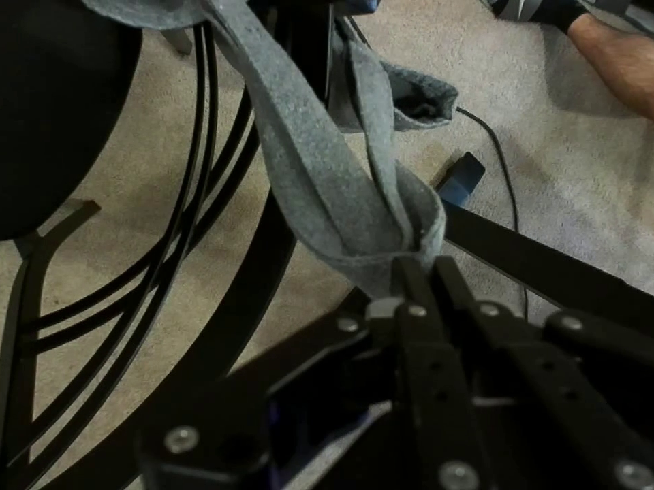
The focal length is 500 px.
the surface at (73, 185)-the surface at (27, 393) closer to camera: The surface at (27, 393)
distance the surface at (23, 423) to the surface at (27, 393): 3.7 centimetres
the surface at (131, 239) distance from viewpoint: 114.3 centimetres
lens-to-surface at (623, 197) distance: 153.8 centimetres
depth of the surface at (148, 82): 105.1 centimetres
